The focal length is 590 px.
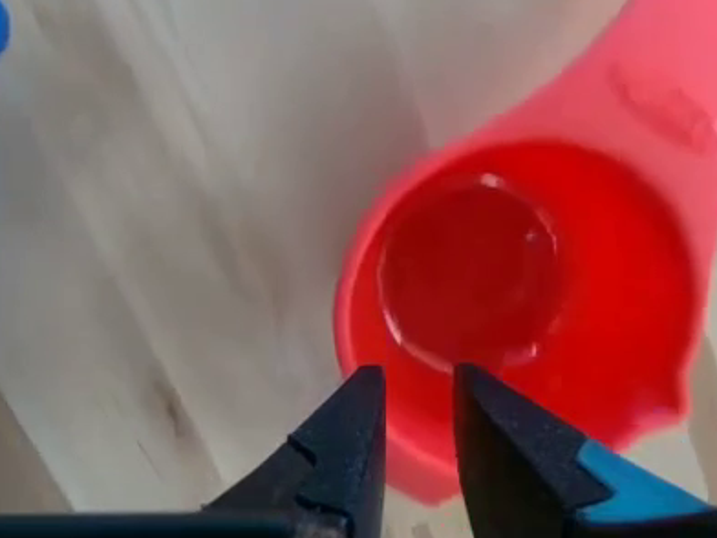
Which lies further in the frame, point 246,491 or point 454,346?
point 454,346

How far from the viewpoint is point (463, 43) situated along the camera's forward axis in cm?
15.1

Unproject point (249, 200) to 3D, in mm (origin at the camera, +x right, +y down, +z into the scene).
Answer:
(-28, -18, 157)

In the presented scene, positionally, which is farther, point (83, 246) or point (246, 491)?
point (83, 246)

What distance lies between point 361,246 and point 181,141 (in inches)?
2.60

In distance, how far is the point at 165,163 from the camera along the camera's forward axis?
0.506ft

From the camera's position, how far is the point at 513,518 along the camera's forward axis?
0.073 m

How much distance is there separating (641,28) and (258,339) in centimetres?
11.6

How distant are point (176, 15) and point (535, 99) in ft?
0.298

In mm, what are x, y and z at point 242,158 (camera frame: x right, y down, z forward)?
(-30, -28, 155)

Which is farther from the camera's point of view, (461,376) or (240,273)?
(240,273)

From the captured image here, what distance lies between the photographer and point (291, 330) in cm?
16.5

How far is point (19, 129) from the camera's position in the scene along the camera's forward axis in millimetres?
151

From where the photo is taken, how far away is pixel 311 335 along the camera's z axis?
165 millimetres

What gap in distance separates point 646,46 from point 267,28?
87 mm

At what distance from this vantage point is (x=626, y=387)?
0.132m

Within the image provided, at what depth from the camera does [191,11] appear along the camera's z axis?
0.147 m

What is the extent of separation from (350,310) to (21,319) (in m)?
0.099

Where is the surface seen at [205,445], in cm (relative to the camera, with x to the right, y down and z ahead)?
(-4.4, 5.1, 17.1)

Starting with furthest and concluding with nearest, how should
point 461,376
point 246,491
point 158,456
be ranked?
point 158,456, point 461,376, point 246,491

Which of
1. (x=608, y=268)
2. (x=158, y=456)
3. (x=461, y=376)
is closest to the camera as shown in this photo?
(x=461, y=376)

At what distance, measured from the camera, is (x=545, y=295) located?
6.38 inches

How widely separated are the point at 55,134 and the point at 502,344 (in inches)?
5.09
